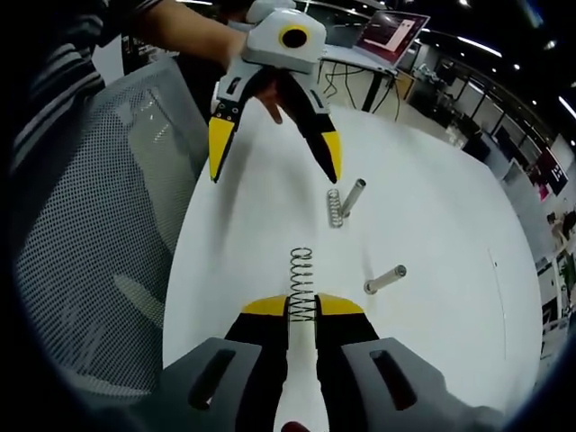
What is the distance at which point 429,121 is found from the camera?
341.3 cm

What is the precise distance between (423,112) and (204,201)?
17.464 ft

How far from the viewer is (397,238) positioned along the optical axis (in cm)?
23.3

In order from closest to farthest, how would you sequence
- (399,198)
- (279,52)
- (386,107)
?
(279,52)
(399,198)
(386,107)

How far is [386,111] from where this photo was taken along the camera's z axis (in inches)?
114.48

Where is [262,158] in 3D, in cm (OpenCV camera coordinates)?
(-5.0, -8.3, 28.0)

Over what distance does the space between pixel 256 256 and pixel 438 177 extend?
0.440m

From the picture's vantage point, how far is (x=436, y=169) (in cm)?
38.0

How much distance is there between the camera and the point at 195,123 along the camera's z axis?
9.96 inches

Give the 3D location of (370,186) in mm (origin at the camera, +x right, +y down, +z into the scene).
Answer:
(118, -42, 284)

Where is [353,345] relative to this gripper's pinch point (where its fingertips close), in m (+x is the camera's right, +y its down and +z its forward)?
(0.017, -0.014, -0.071)

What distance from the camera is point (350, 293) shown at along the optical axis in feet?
0.595

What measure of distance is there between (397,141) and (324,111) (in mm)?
341

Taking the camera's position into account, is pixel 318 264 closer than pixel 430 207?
Yes

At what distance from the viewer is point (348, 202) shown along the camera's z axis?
0.222 meters

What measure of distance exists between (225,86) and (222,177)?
0.446 ft

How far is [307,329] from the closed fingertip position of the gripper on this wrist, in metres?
0.056

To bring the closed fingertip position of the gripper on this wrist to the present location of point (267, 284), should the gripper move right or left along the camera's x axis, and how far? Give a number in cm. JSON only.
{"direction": "left", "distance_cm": 3.1}

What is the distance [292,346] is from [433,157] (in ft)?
1.811

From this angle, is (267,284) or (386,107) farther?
(386,107)

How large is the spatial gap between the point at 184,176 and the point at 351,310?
26.0cm

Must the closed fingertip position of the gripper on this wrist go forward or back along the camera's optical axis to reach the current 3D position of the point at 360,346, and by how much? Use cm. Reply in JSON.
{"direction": "back", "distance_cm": 7.3}

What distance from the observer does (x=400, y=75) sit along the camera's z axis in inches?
126.17

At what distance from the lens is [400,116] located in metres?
2.919

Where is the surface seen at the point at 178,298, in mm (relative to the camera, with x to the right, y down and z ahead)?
(-115, 84, 148)

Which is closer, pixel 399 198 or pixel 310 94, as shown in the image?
pixel 310 94

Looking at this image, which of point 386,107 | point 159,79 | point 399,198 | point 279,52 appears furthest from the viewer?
point 386,107
